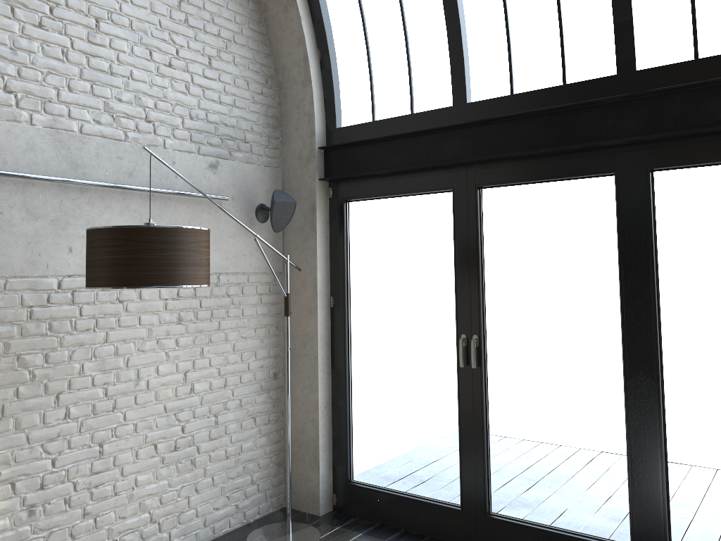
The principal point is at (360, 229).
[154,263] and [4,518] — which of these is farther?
[4,518]

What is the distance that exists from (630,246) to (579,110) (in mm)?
808

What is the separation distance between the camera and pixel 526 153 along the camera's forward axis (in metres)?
3.67

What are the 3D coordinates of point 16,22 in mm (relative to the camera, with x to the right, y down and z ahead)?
(-1776, -1069, 3218)

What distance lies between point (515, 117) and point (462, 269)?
39.1 inches

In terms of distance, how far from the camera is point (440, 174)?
409cm

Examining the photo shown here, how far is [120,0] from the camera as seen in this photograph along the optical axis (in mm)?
3720

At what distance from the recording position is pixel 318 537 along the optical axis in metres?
4.01

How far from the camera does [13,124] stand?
318cm

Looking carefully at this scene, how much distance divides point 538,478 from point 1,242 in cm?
431

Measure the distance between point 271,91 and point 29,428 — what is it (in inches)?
108

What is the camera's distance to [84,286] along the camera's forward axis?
3435mm

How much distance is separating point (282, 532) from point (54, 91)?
3053 mm

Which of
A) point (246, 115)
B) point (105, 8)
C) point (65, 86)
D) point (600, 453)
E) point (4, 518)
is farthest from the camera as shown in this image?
point (600, 453)

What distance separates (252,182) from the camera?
450 centimetres

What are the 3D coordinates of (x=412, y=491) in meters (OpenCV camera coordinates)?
(0.41, 2.05, 4.88)

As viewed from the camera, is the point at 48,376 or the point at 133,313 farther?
the point at 133,313

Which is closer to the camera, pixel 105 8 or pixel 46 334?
pixel 46 334

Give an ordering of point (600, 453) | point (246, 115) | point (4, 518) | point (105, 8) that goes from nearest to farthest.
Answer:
1. point (4, 518)
2. point (105, 8)
3. point (246, 115)
4. point (600, 453)

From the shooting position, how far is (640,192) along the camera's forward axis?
3.36 meters

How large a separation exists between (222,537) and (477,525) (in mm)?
1654

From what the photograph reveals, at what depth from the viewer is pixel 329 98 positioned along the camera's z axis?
15.2 ft

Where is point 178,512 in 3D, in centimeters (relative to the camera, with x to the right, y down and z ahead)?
(-113, 175, 386)
